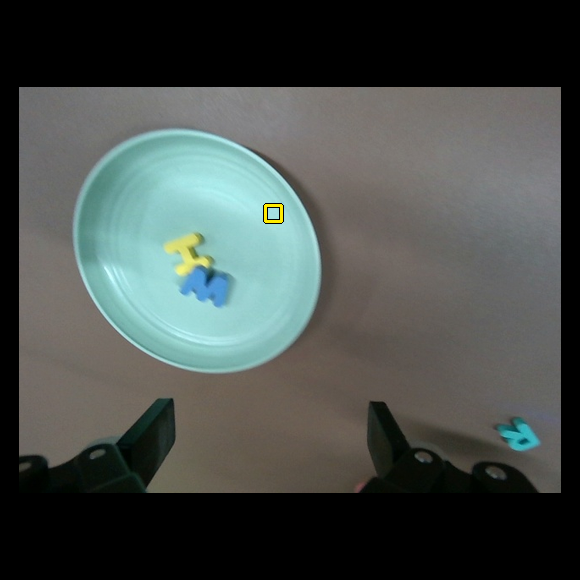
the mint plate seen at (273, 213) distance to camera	25.6 centimetres
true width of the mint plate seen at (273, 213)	19.8 centimetres
